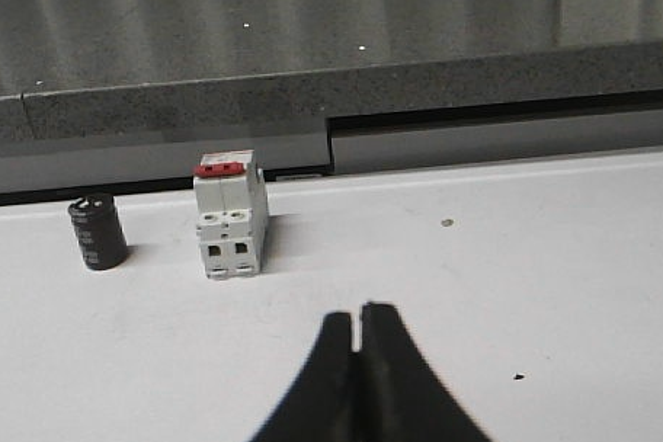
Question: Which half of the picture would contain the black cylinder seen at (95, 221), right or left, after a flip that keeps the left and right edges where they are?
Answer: Left.

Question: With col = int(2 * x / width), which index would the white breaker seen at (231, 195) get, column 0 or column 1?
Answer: Column 0.

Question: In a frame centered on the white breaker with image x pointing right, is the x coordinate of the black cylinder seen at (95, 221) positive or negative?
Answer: Negative.

